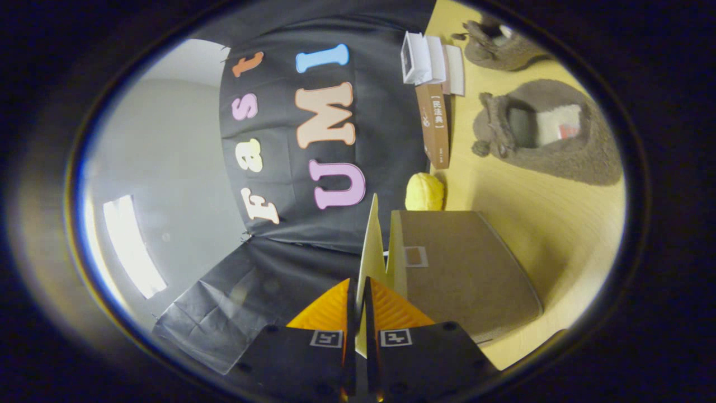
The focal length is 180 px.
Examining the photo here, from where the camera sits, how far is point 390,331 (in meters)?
0.066

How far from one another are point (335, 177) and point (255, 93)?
855mm

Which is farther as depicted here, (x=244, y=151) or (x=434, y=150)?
(x=244, y=151)

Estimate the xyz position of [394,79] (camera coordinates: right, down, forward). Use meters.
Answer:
(0.151, -0.701, 0.648)

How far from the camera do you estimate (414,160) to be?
870mm

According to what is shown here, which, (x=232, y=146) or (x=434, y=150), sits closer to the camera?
(x=434, y=150)

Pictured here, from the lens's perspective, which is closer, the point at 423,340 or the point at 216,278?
the point at 423,340

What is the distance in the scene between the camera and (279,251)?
1134 mm

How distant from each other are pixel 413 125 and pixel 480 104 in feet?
1.894

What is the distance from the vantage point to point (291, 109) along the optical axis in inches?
32.52

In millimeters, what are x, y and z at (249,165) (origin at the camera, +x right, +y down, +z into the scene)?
(-808, -349, 1097)

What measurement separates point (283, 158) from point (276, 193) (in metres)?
0.298

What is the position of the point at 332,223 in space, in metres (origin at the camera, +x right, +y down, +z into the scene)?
(-0.197, 0.111, 1.183)

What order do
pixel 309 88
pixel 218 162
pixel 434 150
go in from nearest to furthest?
pixel 434 150 → pixel 309 88 → pixel 218 162

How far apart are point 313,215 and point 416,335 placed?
3.870 ft

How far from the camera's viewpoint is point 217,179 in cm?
117.3

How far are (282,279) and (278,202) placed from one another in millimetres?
615

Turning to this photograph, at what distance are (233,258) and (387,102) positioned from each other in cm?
144.3

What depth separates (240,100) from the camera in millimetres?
819

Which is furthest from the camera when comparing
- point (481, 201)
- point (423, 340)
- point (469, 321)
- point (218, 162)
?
point (218, 162)

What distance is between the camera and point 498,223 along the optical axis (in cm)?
21.3

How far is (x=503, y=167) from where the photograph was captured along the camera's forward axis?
20.5 cm

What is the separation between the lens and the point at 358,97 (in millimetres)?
738
